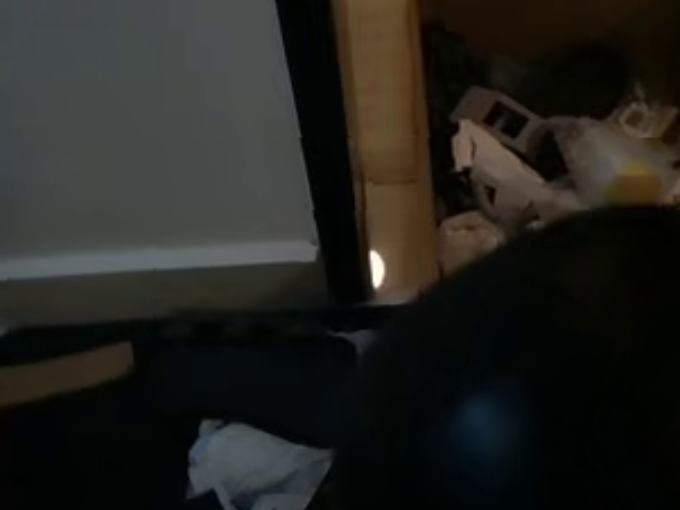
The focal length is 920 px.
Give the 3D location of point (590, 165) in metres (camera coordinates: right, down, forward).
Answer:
(0.209, -0.075, 0.740)

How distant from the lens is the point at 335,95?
58.7 cm

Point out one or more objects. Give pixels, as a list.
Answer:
- cardboard box [572, 109]

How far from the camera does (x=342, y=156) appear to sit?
64.1 centimetres

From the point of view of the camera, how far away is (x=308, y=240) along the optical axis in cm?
74.6

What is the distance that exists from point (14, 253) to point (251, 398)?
0.219 m

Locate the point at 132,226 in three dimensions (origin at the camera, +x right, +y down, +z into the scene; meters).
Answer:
(-0.159, -0.022, 0.722)

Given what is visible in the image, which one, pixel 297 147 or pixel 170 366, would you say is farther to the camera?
pixel 170 366

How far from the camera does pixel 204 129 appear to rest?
622mm

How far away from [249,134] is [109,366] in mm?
269

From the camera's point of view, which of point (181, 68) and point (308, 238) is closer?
point (181, 68)

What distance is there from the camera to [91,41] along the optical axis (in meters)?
0.549

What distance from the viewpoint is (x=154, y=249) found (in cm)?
75.0

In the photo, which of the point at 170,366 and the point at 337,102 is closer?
the point at 337,102

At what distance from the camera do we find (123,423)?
0.763m

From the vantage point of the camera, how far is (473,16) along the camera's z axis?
849mm

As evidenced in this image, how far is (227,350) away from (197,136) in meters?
0.214

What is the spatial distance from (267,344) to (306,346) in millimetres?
35
